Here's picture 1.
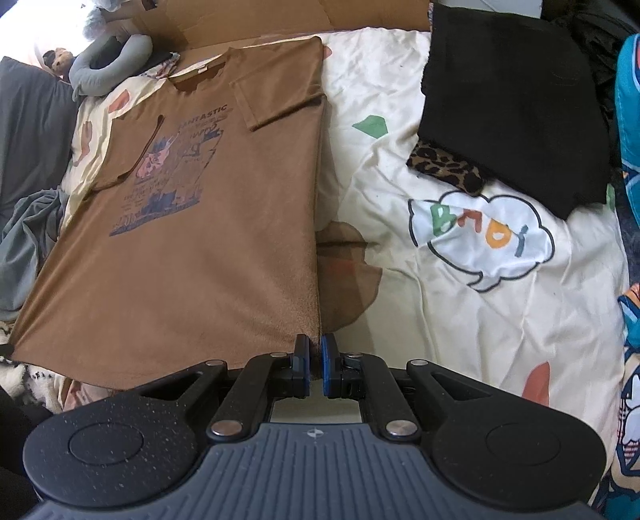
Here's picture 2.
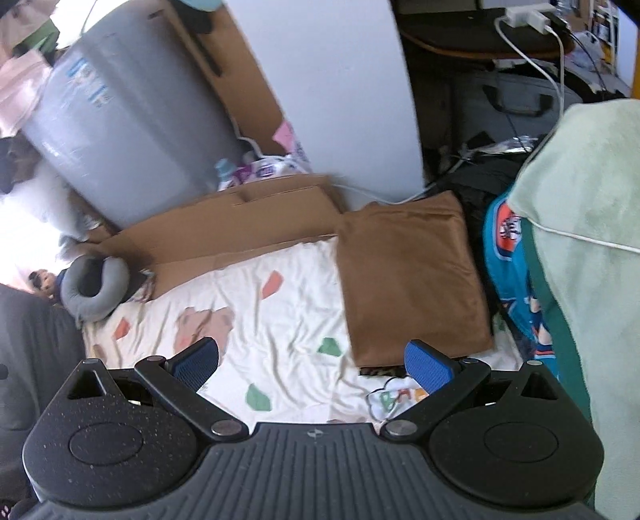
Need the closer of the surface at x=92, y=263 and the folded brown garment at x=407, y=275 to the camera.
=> the folded brown garment at x=407, y=275
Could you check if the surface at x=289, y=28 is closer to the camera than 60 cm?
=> yes
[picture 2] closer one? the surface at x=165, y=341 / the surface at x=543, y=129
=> the surface at x=543, y=129
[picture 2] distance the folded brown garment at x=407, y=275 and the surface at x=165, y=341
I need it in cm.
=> 69 cm
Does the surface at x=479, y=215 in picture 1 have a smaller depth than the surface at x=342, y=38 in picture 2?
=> yes
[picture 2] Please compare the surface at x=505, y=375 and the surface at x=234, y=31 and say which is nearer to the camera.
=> the surface at x=505, y=375
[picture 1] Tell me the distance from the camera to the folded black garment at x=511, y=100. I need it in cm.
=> 25 cm
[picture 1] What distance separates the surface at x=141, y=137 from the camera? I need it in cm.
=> 53 cm
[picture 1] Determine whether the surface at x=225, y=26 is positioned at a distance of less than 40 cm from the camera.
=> no
